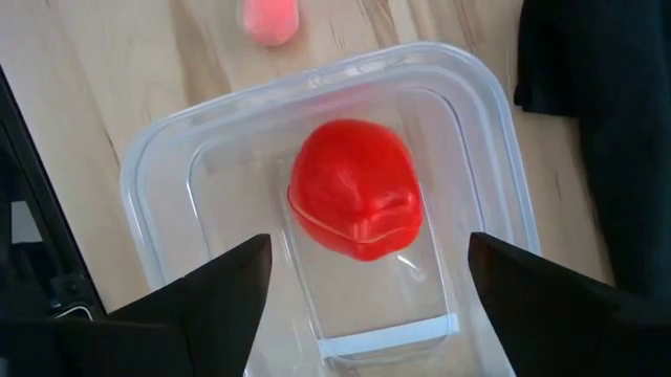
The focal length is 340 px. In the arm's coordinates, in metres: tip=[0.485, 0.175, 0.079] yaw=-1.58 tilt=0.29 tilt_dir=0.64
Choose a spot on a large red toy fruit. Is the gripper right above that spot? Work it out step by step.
Large red toy fruit: pixel (354, 197)
Spot straight below the gripper: (379, 231)
Error right in the image ~ -0.009 m
Error up in the image ~ 0.013 m
Image right, in the arm's axes = (cos(yaw), sin(yaw)) = (cos(-1.58), sin(-1.58)) = (-0.009, -1.000)
Image up, in the arm's axes = (-sin(yaw), cos(yaw)) = (1.000, -0.009)
Move = error right * image right + error up * image up = -0.009 * (-0.009, -1.000) + 0.013 * (1.000, -0.009) = (0.013, 0.009) m
New position = tip + move = (0.485, 0.175) + (0.013, 0.009) = (0.498, 0.184) m
Distance to move = sqrt(0.013**2 + 0.009**2) = 0.016 m
Lined up (within 0.02 m)? 0.016 < 0.02, so yes
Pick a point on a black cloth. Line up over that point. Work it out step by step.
Black cloth: pixel (594, 42)
Spot straight below the gripper: (379, 231)
Error right in the image ~ 0.084 m
Error up in the image ~ 0.075 m
Image right, in the arm's axes = (cos(yaw), sin(yaw)) = (cos(-1.58), sin(-1.58)) = (-0.009, -1.000)
Image up, in the arm's axes = (-sin(yaw), cos(yaw)) = (1.000, -0.009)
Move = error right * image right + error up * image up = 0.084 * (-0.009, -1.000) + 0.075 * (1.000, -0.009) = (0.074, -0.085) m
New position = tip + move = (0.485, 0.175) + (0.074, -0.085) = (0.559, 0.090) m
Distance to move = sqrt(0.074**2 + (-0.085)**2) = 0.113 m
Lined up before the move (within 0.02 m)? 0.113 >= 0.02, so no
